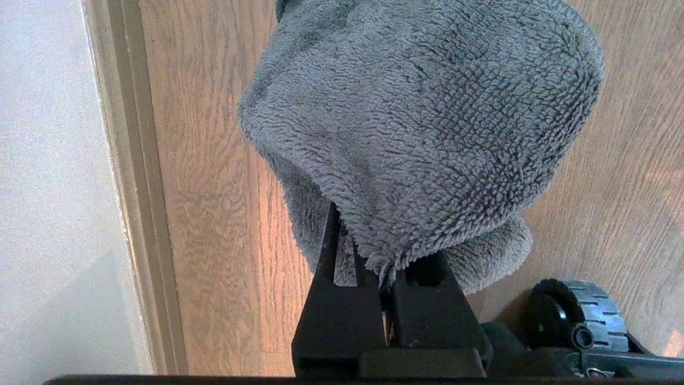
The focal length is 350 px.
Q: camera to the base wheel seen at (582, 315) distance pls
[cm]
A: 43.4
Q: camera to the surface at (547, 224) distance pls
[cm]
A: 51.2
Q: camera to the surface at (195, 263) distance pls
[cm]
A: 56.1
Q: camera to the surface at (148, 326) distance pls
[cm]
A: 54.5
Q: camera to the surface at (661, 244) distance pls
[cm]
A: 52.8
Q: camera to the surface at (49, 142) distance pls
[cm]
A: 34.4
